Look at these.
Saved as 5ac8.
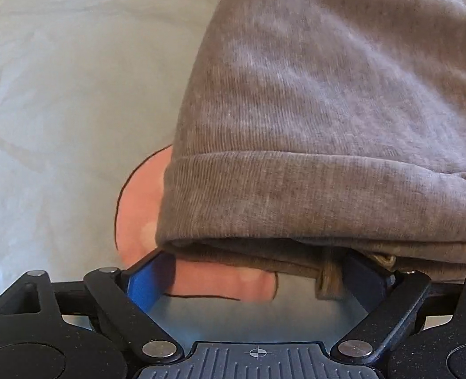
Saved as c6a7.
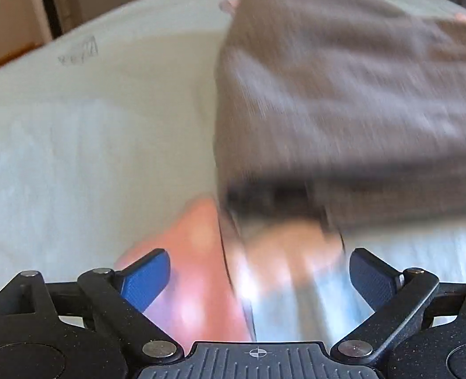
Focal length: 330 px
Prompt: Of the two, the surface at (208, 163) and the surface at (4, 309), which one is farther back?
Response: The surface at (208, 163).

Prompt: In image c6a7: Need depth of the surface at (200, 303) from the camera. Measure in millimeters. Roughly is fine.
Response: 164 millimeters.

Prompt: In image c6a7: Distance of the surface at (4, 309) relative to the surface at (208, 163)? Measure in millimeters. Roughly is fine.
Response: 168 millimeters.

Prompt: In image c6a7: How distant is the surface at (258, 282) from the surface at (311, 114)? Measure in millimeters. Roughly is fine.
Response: 97 millimeters.

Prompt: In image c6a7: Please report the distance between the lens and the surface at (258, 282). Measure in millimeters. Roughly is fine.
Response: 171 millimeters.

